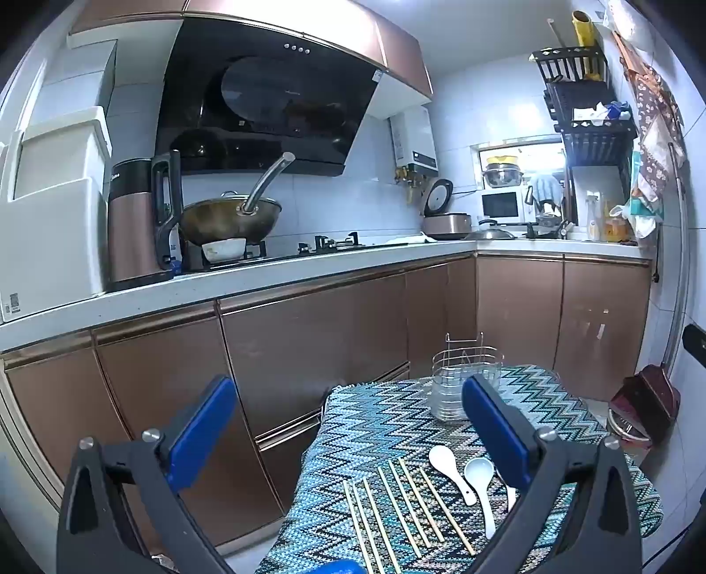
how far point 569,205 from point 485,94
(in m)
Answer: 0.989m
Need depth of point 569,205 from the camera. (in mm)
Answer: 1118mm
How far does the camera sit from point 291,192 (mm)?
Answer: 1159mm
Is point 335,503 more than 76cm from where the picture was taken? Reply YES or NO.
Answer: NO
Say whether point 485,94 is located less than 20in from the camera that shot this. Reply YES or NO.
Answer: NO
